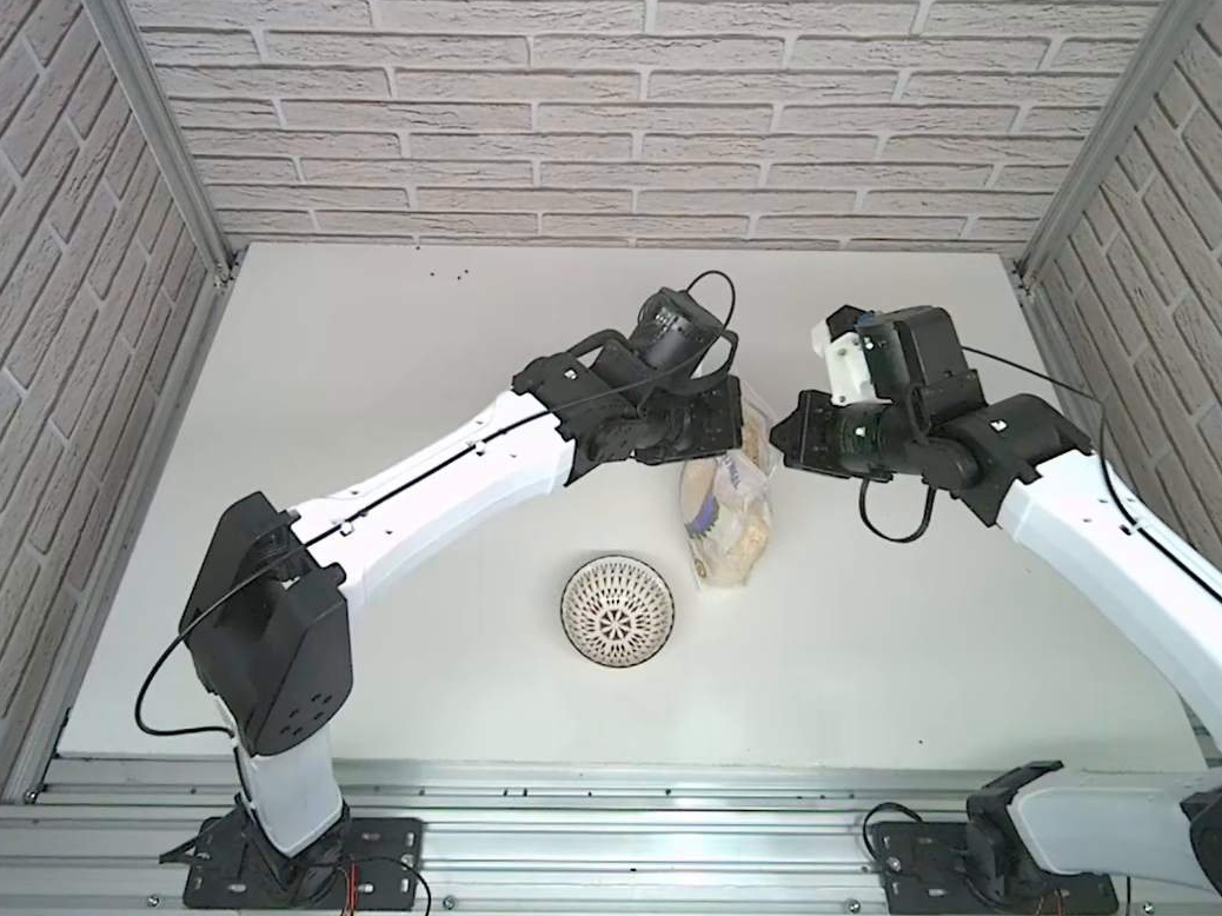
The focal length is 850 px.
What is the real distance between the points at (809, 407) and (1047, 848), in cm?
36.0
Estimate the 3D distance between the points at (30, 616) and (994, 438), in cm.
89.4
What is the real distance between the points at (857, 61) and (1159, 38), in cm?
32.9
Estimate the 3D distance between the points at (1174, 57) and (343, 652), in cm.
107.3
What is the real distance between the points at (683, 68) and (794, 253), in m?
0.35
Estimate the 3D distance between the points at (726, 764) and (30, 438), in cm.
74.8
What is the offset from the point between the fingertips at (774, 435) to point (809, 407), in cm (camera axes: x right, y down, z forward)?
0.6, -3.4, -10.6
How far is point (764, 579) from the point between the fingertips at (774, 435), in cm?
19.8
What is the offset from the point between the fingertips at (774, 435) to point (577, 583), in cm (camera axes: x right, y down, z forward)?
-18.7, 15.8, 6.0
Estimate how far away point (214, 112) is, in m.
1.08
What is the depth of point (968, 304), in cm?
120.4
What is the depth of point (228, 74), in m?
1.04
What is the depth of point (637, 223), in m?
1.21
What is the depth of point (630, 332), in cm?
65.1
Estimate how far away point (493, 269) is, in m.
1.23
